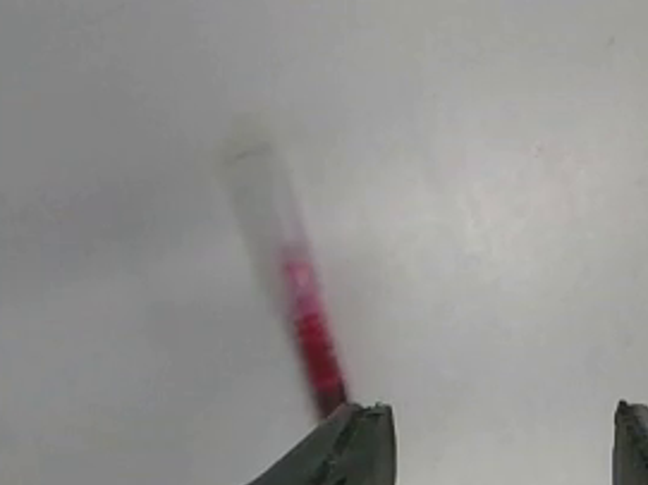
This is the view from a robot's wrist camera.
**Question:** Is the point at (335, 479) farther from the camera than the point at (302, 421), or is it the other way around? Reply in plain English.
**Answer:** Of the point at (335, 479) and the point at (302, 421), the more remote from the camera is the point at (302, 421).

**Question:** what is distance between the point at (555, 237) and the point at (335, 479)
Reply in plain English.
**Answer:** A straight line from the point at (555, 237) to the point at (335, 479) would be 0.178 m long.

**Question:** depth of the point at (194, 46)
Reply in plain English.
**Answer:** The point at (194, 46) appears at a camera distance of 0.256 m.

